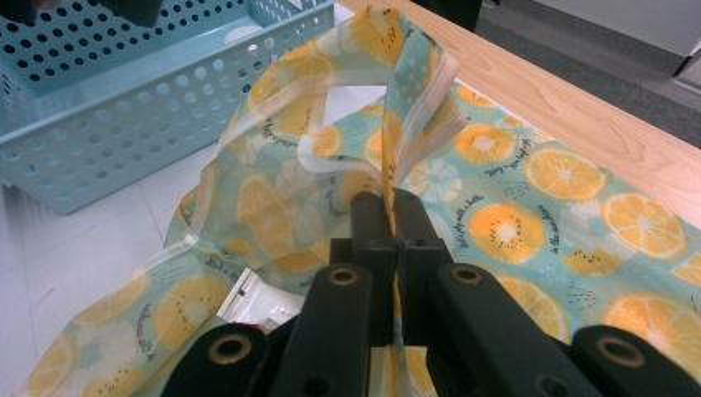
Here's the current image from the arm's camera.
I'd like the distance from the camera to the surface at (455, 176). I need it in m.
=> 0.273
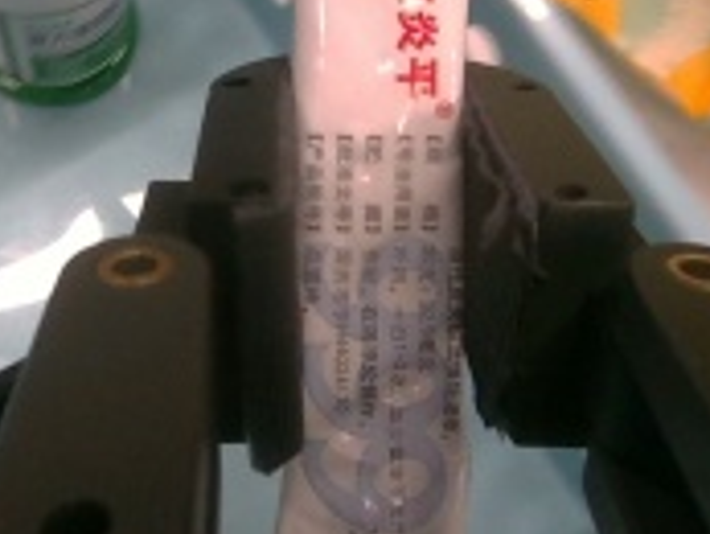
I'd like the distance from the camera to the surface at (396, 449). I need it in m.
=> 0.100
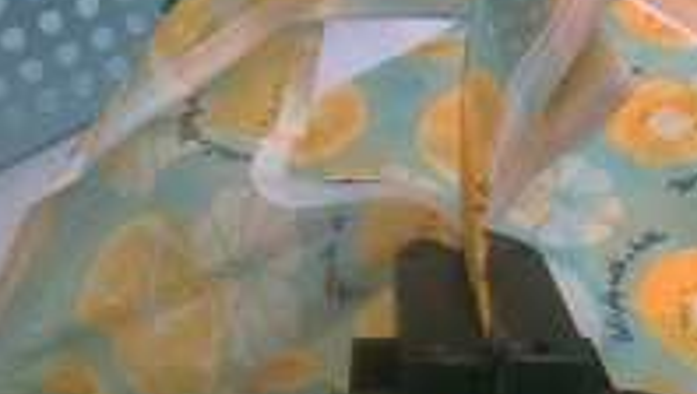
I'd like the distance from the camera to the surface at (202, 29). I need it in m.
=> 0.175
